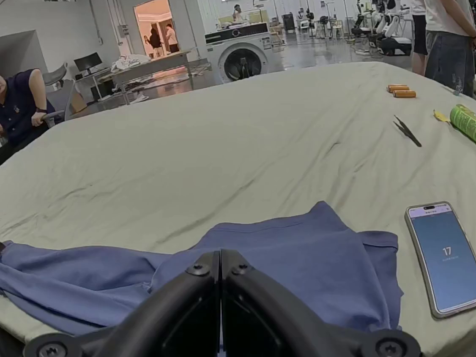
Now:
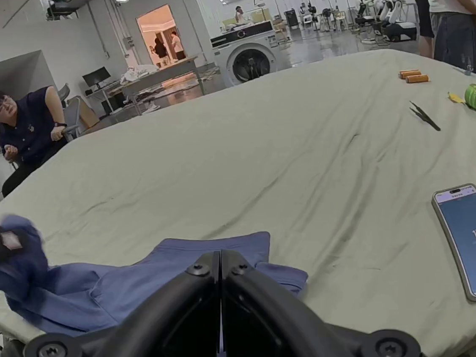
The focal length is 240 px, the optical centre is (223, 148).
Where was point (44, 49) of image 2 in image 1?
[38, 29]
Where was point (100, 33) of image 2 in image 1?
[96, 18]
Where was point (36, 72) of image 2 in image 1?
[29, 52]
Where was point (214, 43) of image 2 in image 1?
[209, 39]
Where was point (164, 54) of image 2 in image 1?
[157, 45]
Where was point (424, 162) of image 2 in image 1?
[401, 176]
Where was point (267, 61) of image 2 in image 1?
[259, 62]
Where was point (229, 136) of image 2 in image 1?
[212, 134]
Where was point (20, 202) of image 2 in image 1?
[1, 182]
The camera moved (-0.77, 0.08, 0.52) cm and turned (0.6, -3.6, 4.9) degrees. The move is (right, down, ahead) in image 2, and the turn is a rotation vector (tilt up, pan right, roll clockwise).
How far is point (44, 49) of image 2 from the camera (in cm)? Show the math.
Same point in image 1: (38, 29)
Lens distortion: too large to triangulate
Estimated depth ≈ 443.1 cm
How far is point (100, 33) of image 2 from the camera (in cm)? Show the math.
Same point in image 1: (96, 18)
Lens distortion: too large to triangulate
Estimated depth ≈ 598.6 cm
